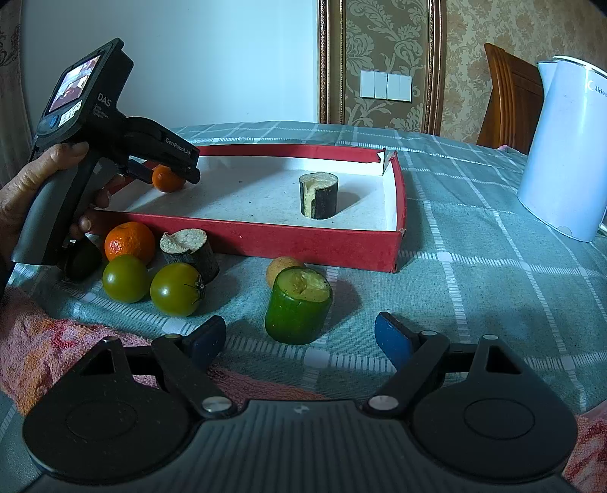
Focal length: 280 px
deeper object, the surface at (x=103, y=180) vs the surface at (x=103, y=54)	the surface at (x=103, y=180)
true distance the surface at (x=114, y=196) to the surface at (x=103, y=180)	0.09 m
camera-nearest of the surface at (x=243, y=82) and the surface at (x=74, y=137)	the surface at (x=74, y=137)
